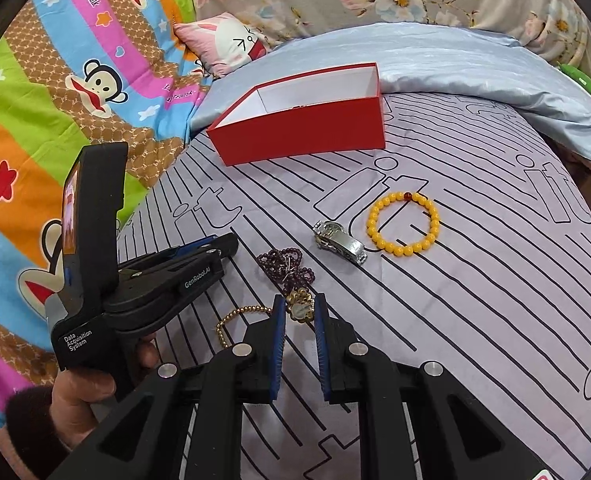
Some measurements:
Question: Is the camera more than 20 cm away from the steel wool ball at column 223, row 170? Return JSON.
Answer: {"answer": null}

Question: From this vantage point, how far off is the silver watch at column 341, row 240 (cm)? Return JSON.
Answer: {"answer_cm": 17.8}

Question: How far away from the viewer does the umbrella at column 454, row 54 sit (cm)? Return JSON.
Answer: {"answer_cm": null}

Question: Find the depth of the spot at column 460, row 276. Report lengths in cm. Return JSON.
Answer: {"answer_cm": 14.3}

